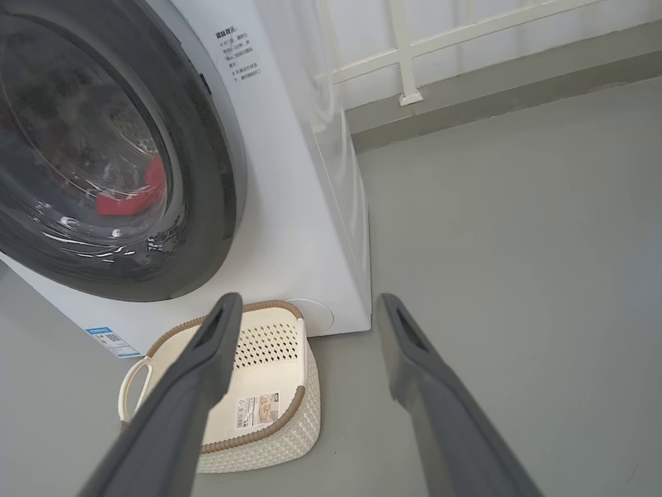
Prompt: which one closer to camera, pixel [89, 379] or pixel [9, 359]?
[a] pixel [89, 379]
[b] pixel [9, 359]
Response: a

Prompt: does the camera sit more than 48 centimetres from pixel [197, 107]
[a] Yes
[b] No
Response: b

Prompt: Depth reading at pixel [376, 255]?
[a] 134.4 centimetres
[b] 79.5 centimetres
Response: b

Prompt: Identify the one closer to the camera: pixel [422, 155] or pixel [126, 141].
[a] pixel [126, 141]
[b] pixel [422, 155]
Response: a

